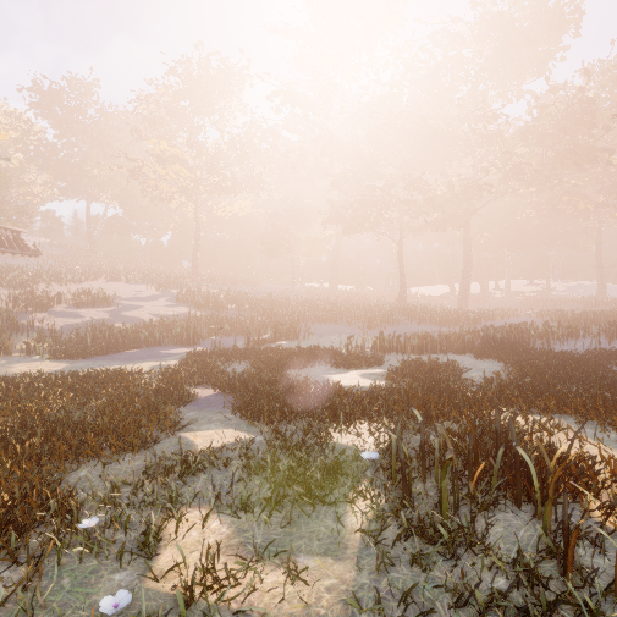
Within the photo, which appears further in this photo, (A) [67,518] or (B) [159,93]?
(B) [159,93]

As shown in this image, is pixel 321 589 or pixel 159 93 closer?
pixel 321 589

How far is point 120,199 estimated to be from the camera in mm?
76693

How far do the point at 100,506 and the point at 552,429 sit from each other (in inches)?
337

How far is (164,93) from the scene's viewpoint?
46532 mm

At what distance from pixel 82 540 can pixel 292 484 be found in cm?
261

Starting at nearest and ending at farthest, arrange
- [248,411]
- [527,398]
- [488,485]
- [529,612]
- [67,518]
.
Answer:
1. [529,612]
2. [67,518]
3. [488,485]
4. [248,411]
5. [527,398]

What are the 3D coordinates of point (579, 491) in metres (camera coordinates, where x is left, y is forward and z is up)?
(-3.74, 5.40, -2.53)

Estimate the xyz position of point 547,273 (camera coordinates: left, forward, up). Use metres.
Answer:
(-40.94, 66.41, 6.05)

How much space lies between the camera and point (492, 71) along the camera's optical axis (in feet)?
148

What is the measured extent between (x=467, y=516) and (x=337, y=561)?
195 centimetres

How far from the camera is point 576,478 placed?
5.69m

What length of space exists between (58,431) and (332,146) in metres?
40.5

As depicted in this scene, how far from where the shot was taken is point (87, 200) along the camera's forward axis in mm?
76061

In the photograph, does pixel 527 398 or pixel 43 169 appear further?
pixel 43 169

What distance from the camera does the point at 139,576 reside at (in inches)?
165

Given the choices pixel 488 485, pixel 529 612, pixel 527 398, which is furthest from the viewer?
pixel 527 398

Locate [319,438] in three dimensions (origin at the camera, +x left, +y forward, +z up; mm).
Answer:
(-219, 7758, -2558)

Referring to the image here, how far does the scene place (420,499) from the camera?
562cm

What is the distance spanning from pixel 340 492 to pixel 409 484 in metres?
1.03

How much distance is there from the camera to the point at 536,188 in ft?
156

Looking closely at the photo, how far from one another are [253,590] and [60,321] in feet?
93.5

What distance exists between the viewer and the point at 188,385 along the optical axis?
12693 millimetres
